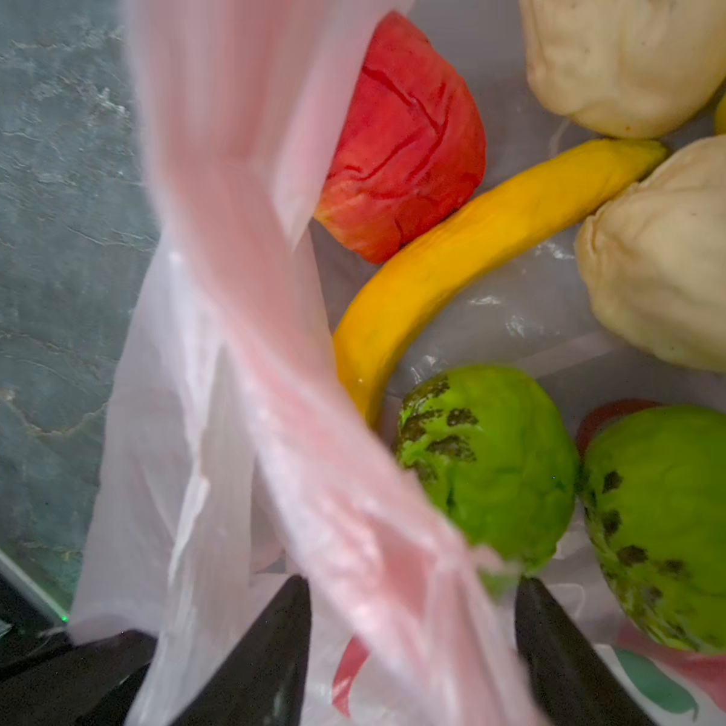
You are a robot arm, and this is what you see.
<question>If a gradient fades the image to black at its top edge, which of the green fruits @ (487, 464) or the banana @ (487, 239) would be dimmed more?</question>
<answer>the banana</answer>
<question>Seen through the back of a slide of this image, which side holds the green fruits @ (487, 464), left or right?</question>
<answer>left</answer>
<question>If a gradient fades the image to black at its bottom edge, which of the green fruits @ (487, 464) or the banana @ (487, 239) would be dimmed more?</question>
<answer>the green fruits</answer>
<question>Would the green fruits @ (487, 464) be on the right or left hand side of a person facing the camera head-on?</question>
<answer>left</answer>
